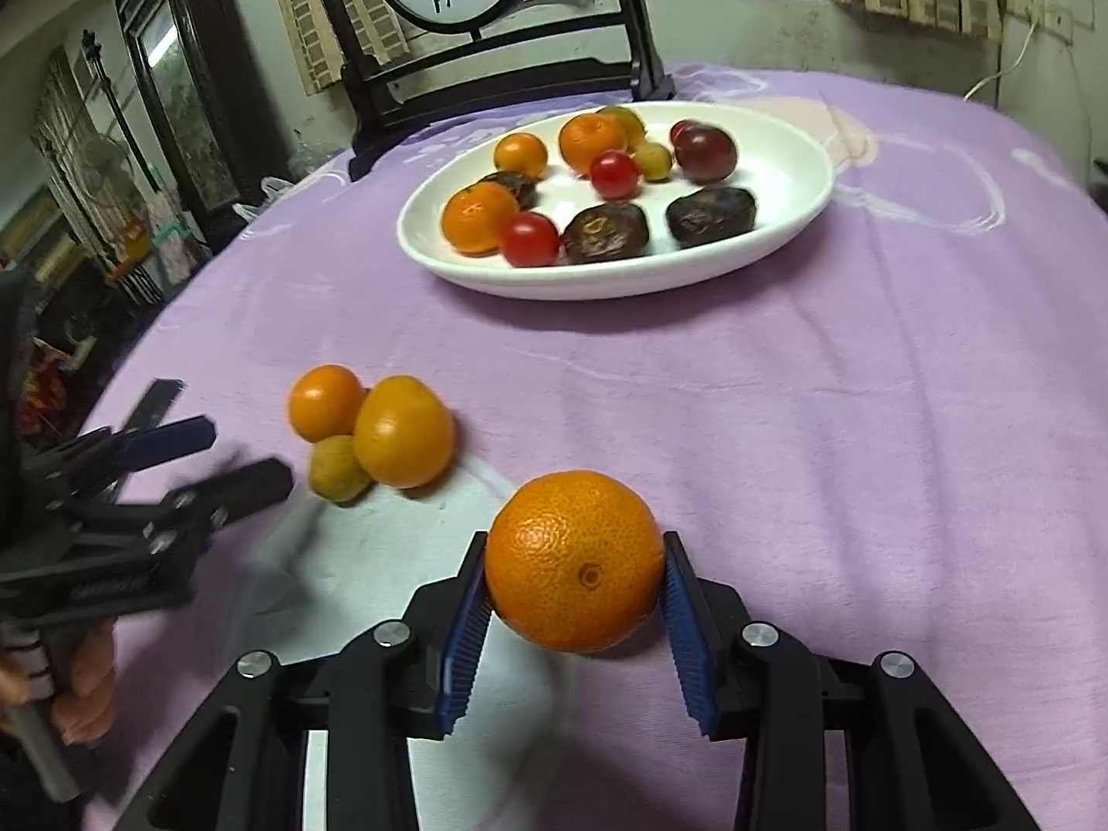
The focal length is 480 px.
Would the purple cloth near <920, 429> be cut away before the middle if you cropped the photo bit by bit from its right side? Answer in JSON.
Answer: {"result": "yes"}
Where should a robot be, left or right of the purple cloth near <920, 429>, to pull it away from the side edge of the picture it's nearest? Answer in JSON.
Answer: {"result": "left"}
